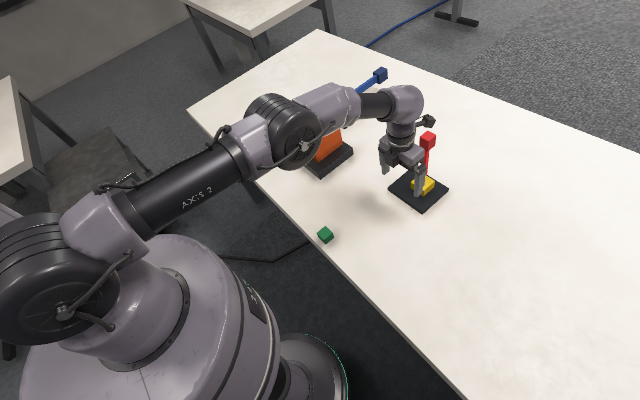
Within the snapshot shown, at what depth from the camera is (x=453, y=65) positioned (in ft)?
8.376

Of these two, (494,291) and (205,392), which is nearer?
(205,392)

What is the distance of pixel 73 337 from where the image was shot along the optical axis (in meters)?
0.384

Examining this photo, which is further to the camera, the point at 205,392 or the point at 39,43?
the point at 39,43

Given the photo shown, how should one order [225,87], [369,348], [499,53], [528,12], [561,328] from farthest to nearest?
1. [528,12]
2. [499,53]
3. [225,87]
4. [369,348]
5. [561,328]

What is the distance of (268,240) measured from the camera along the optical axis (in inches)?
75.84

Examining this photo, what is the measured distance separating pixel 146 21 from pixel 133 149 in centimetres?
240.8

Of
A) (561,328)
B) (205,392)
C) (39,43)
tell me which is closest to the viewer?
(205,392)

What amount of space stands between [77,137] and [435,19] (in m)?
3.719

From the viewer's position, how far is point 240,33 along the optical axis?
216.5 cm

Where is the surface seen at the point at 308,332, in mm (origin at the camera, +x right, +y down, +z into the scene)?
(-57, 658, 1555)

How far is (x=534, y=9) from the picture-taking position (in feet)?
9.102

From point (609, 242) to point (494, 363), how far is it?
42.9 centimetres

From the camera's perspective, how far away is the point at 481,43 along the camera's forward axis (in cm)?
264.7

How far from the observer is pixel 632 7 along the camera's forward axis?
98.42 inches

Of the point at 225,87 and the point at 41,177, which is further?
the point at 41,177

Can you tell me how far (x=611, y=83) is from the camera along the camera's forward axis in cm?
208.4

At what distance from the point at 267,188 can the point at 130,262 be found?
755 mm

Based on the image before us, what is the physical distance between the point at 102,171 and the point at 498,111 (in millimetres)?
1956

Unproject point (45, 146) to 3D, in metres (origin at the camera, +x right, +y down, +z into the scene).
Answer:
(-2.777, -0.541, 3.169)

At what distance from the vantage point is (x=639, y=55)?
7.150 ft

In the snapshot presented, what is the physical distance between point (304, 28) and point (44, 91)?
3324 millimetres

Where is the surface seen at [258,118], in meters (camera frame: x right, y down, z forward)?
(-0.088, -0.117, 0.449)
